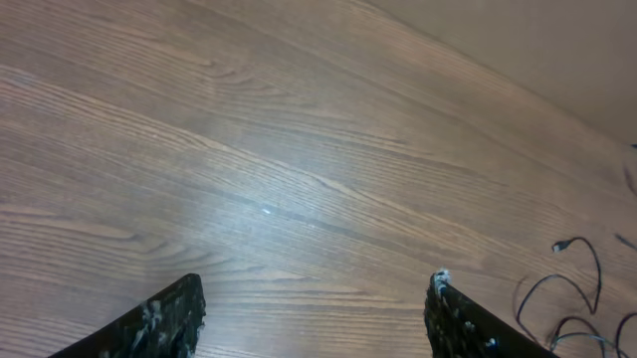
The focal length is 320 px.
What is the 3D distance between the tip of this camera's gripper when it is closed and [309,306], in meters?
0.440

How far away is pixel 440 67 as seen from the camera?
68.3 centimetres

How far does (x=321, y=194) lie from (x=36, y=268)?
393 mm

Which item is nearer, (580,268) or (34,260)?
(34,260)

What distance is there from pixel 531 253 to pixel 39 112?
35.36 inches

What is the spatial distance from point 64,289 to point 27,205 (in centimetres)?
11.6

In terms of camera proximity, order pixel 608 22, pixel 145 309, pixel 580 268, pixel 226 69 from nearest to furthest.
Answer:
pixel 145 309 → pixel 226 69 → pixel 608 22 → pixel 580 268

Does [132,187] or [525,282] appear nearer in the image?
[132,187]

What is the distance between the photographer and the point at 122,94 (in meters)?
0.462

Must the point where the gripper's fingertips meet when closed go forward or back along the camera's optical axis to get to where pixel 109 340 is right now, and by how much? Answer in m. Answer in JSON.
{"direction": "back", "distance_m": 0.037}

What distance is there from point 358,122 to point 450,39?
301 millimetres

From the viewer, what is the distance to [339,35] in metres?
0.607

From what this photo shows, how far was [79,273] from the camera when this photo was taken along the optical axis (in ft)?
1.344

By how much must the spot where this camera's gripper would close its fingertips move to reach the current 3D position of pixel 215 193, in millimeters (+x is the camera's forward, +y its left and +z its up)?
(388, 154, 13)

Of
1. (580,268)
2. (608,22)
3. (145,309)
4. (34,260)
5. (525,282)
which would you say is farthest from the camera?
(580,268)

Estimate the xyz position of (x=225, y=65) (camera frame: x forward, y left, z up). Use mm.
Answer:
(522, 152, 185)

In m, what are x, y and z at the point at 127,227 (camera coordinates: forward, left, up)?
(0.437, 0.261, -0.065)

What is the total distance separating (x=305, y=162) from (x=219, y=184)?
14.2 cm

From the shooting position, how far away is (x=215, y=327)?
453 millimetres

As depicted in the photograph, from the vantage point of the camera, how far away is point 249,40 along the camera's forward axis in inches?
21.37

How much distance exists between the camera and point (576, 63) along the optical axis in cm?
66.3

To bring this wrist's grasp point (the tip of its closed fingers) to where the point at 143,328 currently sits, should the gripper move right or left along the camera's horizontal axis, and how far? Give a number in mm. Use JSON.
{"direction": "left", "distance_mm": 35}

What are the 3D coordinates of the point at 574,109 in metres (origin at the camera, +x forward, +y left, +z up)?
(0.796, -0.635, 0.173)

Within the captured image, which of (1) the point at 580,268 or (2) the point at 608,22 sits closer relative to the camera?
(2) the point at 608,22

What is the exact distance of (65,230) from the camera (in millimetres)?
412

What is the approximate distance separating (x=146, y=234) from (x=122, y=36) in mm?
295

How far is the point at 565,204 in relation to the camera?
2.450 feet
